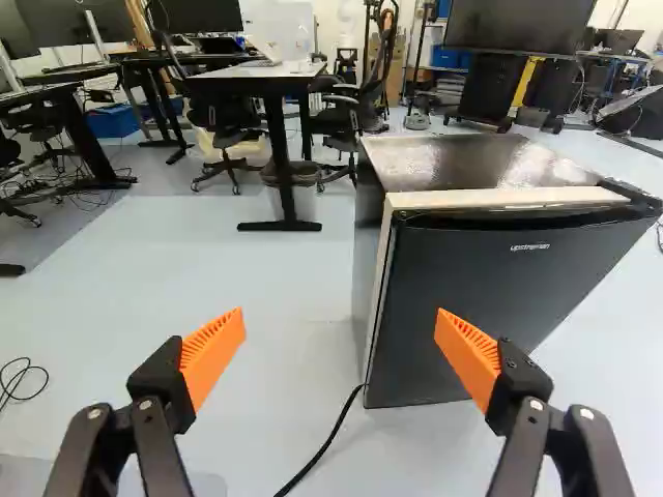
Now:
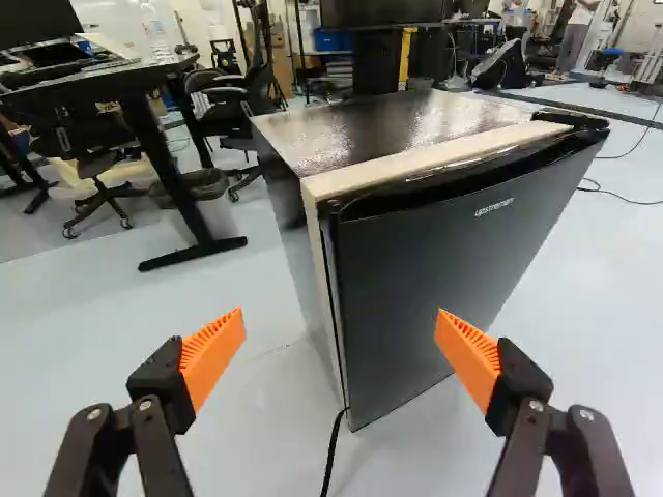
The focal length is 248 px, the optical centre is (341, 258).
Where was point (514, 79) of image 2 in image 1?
[649, 128]
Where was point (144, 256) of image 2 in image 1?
[243, 219]
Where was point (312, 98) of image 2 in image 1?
[414, 111]
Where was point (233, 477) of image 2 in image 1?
[265, 403]
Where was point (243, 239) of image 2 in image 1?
[319, 225]
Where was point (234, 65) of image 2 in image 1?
[352, 73]
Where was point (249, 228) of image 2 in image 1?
[325, 217]
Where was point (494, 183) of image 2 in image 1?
[536, 229]
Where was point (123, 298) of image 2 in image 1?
[221, 246]
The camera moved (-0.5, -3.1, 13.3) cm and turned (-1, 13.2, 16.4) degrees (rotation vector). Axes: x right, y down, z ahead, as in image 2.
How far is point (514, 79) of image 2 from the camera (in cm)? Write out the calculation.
Same point in image 1: (649, 128)
Lens distortion: too large to triangulate
Depth by eye ≈ 410.7 cm
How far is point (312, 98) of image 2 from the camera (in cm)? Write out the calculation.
Same point in image 1: (414, 111)
Lens distortion: small
Without the rotation = (414, 111) rotated by (1, -13.2, -16.4) degrees = (312, 102)
Disparity in y = 102 - 98 = 4 px, too small to triangulate
Depth by eye ≈ 384.2 cm
